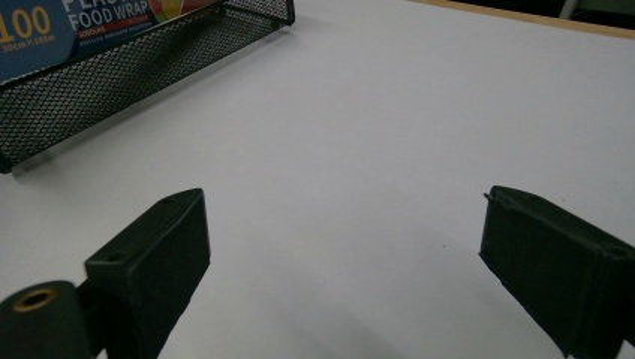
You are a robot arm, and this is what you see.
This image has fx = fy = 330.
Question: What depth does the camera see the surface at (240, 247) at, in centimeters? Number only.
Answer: 18.1

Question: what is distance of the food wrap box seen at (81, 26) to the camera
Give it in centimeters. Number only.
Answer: 25.9

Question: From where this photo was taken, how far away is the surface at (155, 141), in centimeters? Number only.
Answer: 25.8

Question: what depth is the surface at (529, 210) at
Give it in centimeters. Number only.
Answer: 7.8

